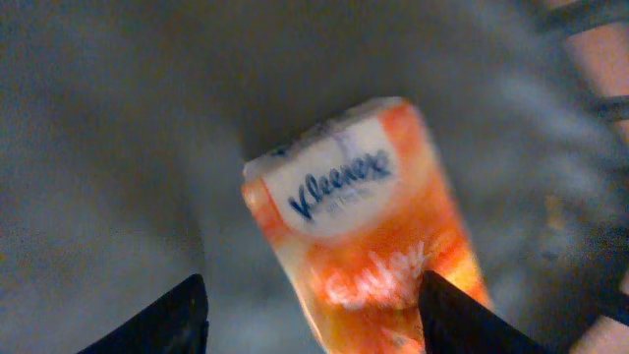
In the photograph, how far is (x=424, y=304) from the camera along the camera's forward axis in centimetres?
9.1

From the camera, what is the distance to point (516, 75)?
16.4 centimetres

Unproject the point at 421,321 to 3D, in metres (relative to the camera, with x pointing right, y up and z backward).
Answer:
(0.031, -0.042, -0.094)

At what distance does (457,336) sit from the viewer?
7.1 centimetres

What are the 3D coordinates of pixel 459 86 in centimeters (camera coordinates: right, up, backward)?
(7.1, 4.5, -15.7)

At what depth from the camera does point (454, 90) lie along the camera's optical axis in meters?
0.157

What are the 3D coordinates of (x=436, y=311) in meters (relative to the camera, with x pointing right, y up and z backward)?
(0.031, -0.034, -0.081)

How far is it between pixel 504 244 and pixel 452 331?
0.126m

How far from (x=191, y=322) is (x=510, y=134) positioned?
17.1 cm

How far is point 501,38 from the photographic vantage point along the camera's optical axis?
0.159 metres

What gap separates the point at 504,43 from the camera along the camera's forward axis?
0.160 m

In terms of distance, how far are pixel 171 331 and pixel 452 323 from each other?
0.214 feet

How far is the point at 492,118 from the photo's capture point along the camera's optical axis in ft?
0.537

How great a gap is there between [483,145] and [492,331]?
12.5 cm

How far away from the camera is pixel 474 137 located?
16.3 centimetres

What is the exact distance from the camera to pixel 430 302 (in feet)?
0.280
